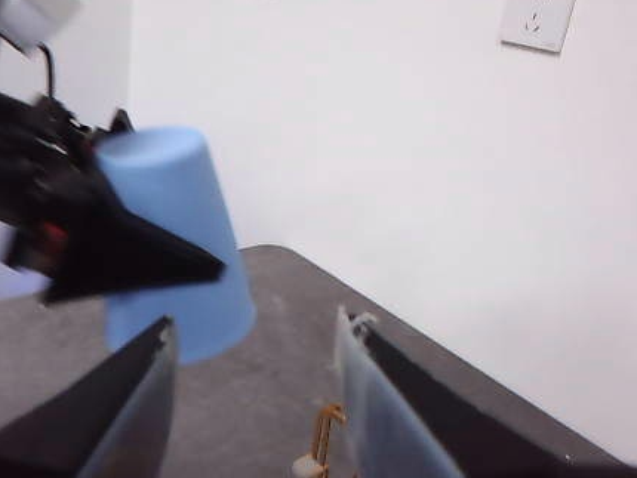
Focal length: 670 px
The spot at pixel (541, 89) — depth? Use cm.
about 83.3 centimeters
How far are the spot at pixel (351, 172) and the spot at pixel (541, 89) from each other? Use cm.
about 34.0 centimeters
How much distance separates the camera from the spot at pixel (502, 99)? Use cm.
about 87.2 centimeters
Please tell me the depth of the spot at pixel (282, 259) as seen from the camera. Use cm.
about 119.9 centimeters
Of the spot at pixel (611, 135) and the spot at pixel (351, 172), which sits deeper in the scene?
the spot at pixel (351, 172)
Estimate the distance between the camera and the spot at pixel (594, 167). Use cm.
about 80.8 centimeters
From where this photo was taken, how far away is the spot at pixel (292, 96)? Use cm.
about 113.8 centimeters
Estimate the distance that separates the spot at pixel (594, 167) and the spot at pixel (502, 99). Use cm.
about 14.3 centimeters
